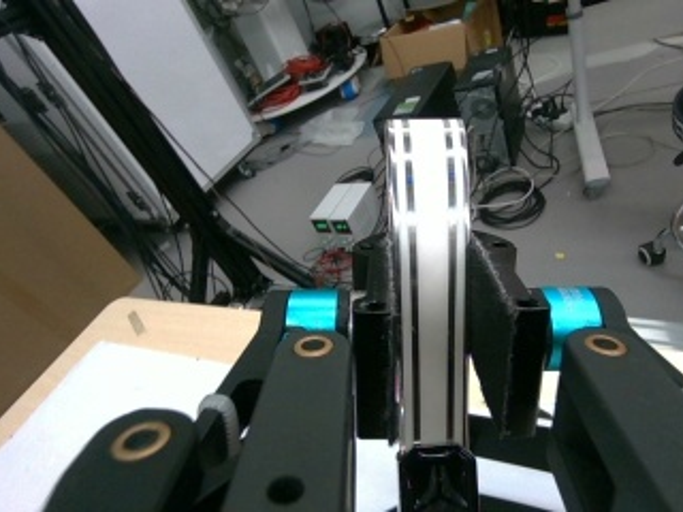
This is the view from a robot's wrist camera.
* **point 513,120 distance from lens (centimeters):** 156.9
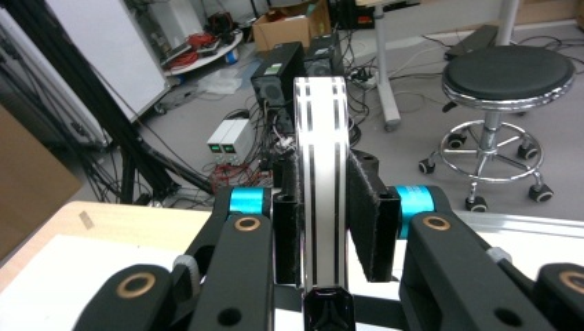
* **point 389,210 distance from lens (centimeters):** 7.6
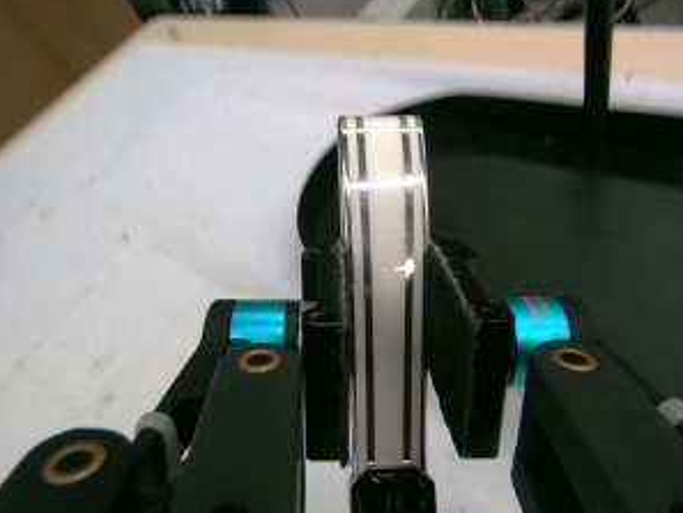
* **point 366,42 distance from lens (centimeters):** 48.9
